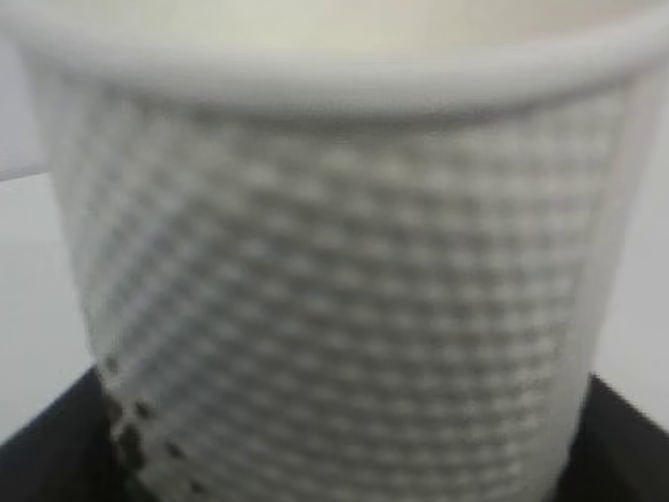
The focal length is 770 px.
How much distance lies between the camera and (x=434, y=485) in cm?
7.7

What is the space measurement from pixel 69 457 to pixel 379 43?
0.262 ft

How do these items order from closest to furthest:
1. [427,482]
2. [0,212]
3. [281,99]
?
[281,99] → [427,482] → [0,212]

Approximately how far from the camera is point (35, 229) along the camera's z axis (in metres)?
0.256

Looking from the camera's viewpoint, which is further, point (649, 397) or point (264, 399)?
point (649, 397)

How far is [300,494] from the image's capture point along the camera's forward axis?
76 millimetres

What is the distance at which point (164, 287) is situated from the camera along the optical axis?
0.213 feet

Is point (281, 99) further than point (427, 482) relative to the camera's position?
No

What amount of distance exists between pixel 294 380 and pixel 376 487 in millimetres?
16

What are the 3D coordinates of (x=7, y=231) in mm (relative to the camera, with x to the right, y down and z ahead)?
(-108, -7, 255)

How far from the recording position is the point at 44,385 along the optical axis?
19.6 cm

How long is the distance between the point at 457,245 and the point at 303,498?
3.1cm

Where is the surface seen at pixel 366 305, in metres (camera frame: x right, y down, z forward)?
(0.003, 0.004, 0.062)

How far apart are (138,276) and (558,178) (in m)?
0.036

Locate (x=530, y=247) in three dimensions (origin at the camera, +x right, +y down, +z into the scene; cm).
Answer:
(1.6, 0.0, 6.4)

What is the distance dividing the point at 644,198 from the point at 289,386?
241 millimetres

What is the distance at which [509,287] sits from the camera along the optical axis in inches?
2.57

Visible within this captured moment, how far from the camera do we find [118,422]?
0.086m

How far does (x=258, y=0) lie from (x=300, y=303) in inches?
2.95

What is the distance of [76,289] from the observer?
22.6 centimetres

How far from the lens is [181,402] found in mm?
73

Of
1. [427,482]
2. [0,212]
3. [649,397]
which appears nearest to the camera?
[427,482]

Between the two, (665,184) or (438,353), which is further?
(665,184)
